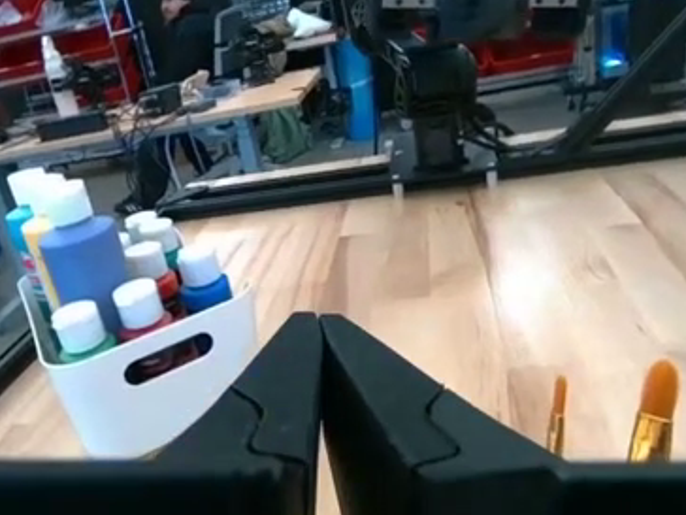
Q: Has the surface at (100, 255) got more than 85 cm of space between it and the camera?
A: no
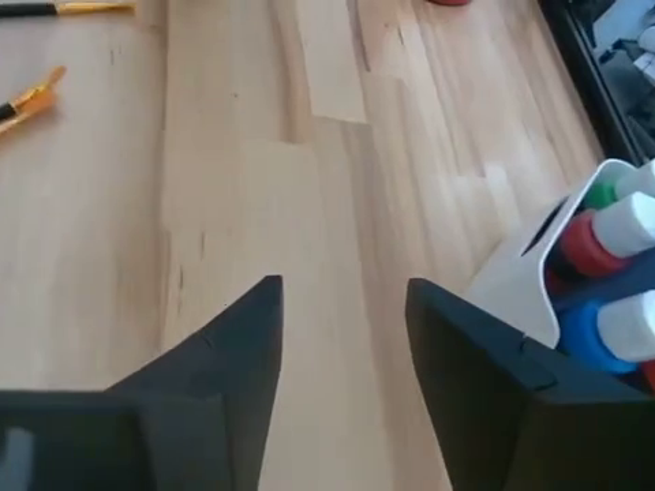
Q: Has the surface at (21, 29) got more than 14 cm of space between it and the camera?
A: yes
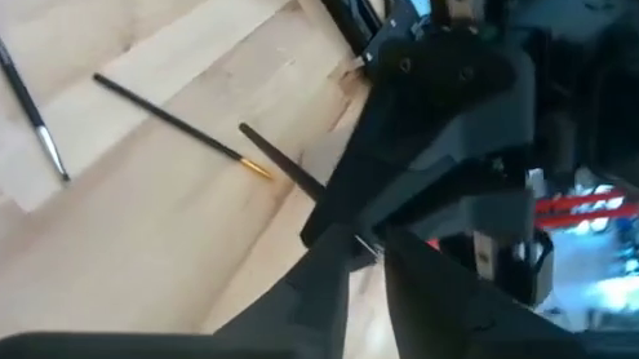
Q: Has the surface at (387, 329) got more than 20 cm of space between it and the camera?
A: yes
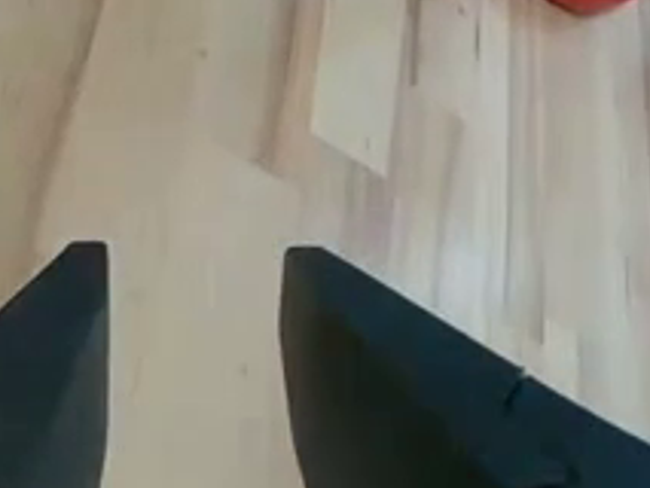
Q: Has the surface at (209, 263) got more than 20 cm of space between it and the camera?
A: yes
